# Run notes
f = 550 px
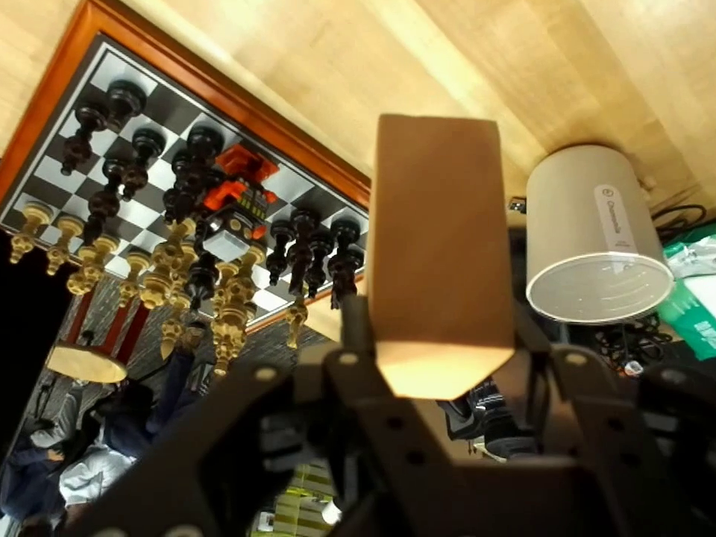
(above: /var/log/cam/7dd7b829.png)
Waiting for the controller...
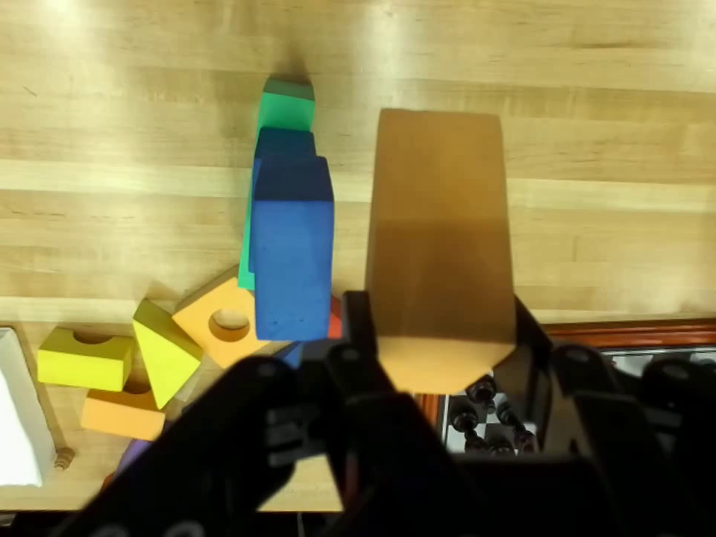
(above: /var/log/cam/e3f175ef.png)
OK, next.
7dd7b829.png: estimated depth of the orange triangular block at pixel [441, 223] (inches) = 6.1
